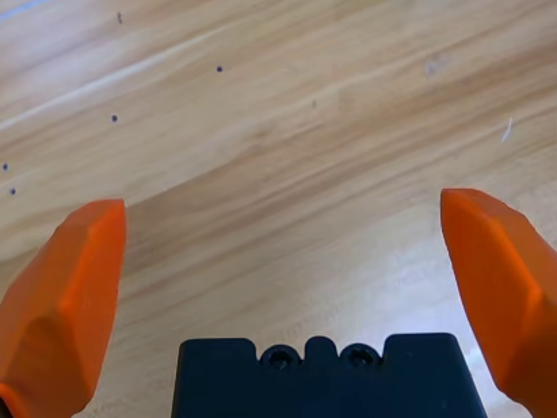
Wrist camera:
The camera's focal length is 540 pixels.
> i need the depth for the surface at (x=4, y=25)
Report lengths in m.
about 0.313 meters
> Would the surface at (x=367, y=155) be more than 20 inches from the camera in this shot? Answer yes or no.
no
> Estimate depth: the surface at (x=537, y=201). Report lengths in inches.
about 11.4 inches
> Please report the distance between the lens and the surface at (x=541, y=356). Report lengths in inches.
about 4.0 inches
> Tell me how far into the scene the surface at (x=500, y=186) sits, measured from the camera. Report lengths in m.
about 0.290 meters
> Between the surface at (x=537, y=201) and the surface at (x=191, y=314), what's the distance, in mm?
about 193 millimeters
